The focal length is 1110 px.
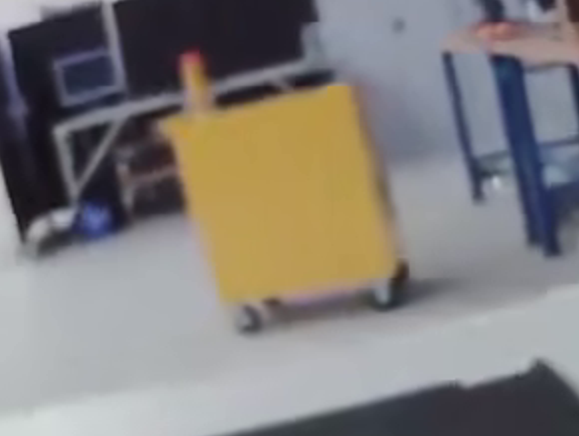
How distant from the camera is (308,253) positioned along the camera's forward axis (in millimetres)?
3859

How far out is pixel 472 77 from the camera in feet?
18.282

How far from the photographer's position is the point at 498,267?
13.402 feet

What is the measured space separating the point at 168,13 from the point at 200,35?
240 mm

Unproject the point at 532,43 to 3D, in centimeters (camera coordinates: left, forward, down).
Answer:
(-71.1, 314.8, -52.0)

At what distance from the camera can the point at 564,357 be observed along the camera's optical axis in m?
0.941

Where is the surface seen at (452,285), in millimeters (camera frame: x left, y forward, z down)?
(-591, 3985, 242)

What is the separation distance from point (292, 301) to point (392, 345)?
10.131ft

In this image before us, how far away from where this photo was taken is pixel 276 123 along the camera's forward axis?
374.6 cm

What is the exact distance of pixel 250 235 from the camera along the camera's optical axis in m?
3.872

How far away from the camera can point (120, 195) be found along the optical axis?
6.447 m

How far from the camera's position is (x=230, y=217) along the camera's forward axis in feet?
12.677

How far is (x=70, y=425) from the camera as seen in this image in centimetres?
107.8

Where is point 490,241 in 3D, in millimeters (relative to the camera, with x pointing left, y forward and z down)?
(-823, 4481, 92)
